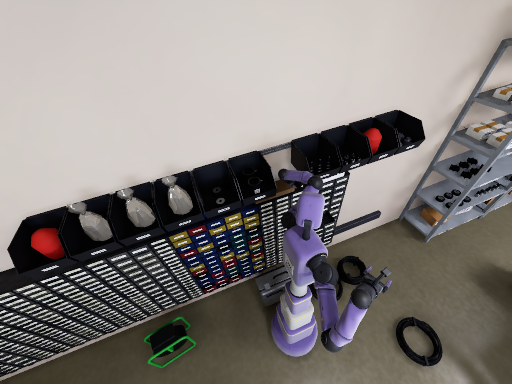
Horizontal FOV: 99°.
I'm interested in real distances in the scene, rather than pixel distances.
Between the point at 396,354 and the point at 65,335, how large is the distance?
2.771 metres

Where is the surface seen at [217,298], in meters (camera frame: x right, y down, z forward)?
(-0.429, 1.187, 2.431)

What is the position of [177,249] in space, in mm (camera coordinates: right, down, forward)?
(-546, 400, 1517)

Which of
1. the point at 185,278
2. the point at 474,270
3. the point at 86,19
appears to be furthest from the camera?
the point at 474,270

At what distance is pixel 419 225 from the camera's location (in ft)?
8.918

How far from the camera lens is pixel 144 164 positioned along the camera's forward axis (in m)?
1.203

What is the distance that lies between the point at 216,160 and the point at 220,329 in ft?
5.942

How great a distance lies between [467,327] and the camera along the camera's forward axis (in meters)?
2.037

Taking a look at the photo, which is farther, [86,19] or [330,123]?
[330,123]

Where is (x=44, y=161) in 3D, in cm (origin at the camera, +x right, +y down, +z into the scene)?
(-99.0, -14.3, 102.1)

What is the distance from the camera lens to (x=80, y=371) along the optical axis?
2.069 metres

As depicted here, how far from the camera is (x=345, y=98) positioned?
1.396m

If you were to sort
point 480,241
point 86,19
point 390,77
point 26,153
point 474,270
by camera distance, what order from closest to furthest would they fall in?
point 86,19 → point 26,153 → point 390,77 → point 474,270 → point 480,241

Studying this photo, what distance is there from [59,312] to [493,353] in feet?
11.416

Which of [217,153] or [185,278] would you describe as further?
[185,278]

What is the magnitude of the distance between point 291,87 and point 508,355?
287.3 centimetres

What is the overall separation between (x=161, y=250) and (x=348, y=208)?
1.839m

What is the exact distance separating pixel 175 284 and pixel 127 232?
76.6 cm

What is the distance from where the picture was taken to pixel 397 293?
7.543 feet

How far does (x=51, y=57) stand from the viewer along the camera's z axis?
81.0 cm

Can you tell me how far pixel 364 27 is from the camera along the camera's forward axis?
1148 millimetres

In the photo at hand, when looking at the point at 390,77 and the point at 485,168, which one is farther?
the point at 485,168

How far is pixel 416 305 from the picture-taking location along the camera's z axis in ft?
7.231
